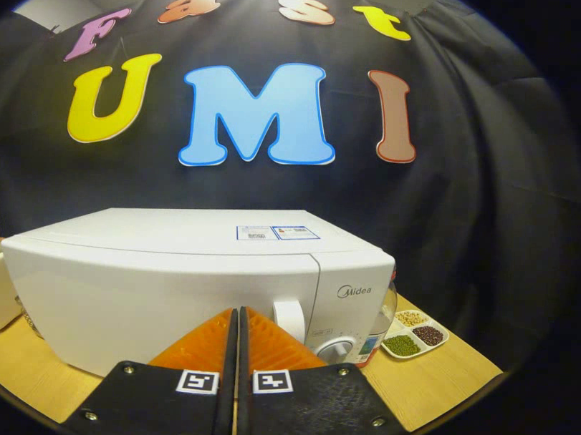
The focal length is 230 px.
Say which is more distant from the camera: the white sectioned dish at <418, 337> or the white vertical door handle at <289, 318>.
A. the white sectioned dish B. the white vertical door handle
A. the white sectioned dish
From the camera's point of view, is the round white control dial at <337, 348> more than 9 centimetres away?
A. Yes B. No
A. Yes
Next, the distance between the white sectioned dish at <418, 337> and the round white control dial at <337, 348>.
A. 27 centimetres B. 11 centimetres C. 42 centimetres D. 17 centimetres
A. 27 centimetres
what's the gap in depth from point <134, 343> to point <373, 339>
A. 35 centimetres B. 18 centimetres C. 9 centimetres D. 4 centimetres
C. 9 centimetres
